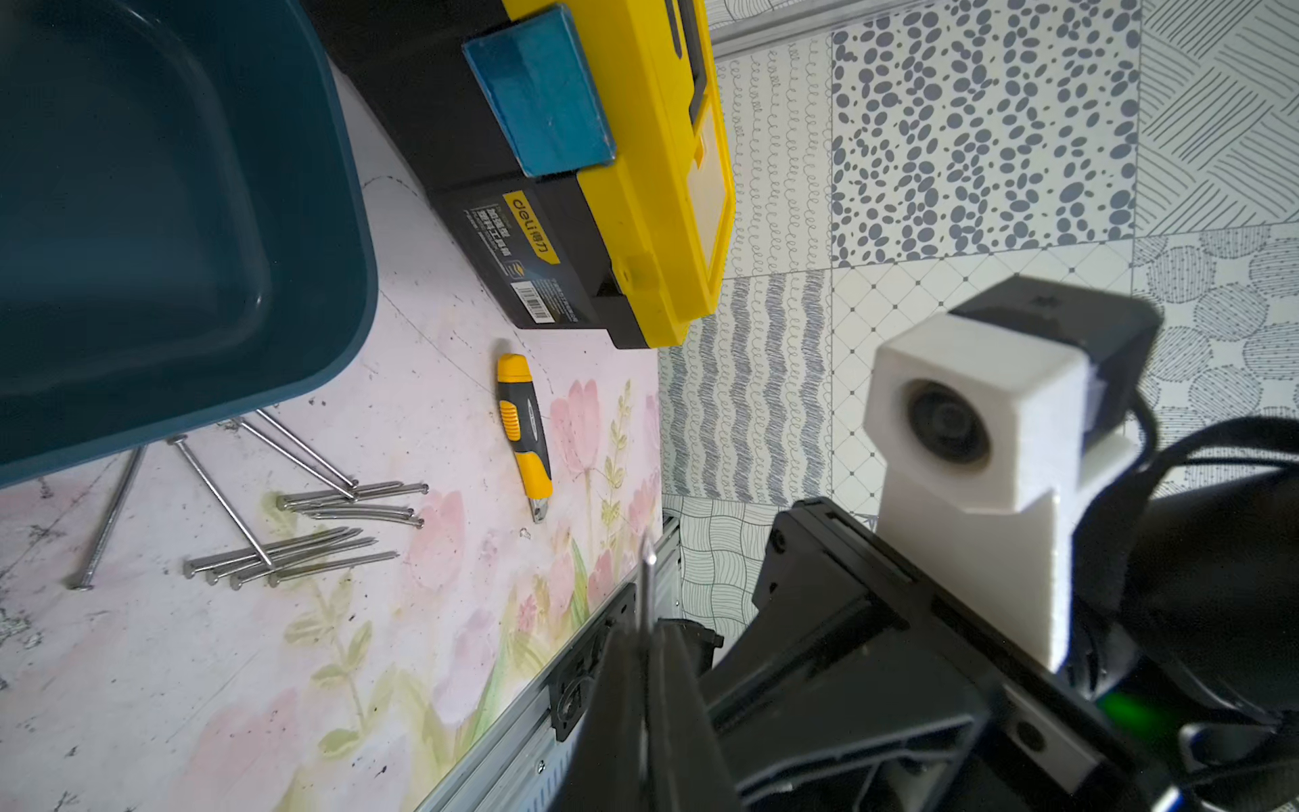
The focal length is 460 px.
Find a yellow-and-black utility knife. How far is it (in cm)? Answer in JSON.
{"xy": [521, 413], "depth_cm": 38.4}
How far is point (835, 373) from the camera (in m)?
0.705
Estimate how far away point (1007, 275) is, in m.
0.607
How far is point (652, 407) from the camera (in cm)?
71.8
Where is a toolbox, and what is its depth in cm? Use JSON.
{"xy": [548, 111], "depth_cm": 22.6}
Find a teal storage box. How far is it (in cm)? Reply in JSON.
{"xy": [191, 280], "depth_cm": 20.0}
